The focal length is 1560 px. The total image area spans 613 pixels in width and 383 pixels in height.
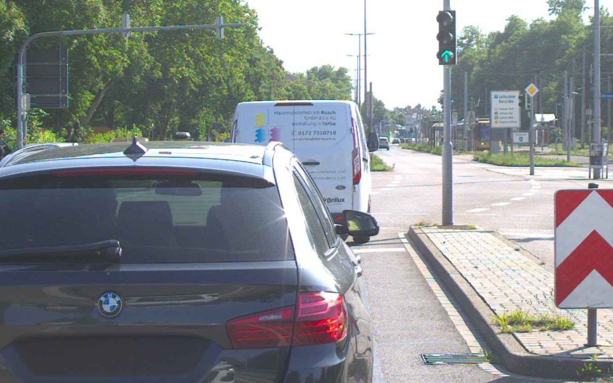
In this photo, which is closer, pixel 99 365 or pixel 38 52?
pixel 99 365

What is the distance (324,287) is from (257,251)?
26 cm

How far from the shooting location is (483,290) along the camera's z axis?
1391 cm

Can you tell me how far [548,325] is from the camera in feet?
36.9

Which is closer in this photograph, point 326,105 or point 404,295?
point 404,295

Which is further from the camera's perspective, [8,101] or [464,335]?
[8,101]

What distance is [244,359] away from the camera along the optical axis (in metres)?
5.28

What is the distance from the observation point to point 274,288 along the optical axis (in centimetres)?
535

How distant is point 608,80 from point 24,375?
51.2 meters

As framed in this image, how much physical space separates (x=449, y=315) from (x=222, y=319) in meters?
7.83

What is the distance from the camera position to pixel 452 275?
1638 cm

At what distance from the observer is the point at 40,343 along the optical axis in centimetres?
525

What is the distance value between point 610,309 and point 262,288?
16.5 ft

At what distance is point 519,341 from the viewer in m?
10.3

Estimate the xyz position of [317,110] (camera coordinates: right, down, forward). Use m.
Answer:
(0.14, -1.07, 20.49)

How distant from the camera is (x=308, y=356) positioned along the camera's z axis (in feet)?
17.5

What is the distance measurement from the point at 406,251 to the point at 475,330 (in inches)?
309

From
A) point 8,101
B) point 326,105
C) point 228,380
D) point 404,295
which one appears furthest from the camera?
point 8,101

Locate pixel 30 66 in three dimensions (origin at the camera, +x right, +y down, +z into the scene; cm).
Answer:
(-1147, -514, 6462)

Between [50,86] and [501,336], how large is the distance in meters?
55.1

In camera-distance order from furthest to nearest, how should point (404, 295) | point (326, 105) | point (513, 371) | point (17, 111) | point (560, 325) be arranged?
1. point (17, 111)
2. point (326, 105)
3. point (404, 295)
4. point (560, 325)
5. point (513, 371)

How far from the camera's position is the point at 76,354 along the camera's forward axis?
17.4ft

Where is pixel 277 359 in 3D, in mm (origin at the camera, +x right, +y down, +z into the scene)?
(-96, 559, 5214)
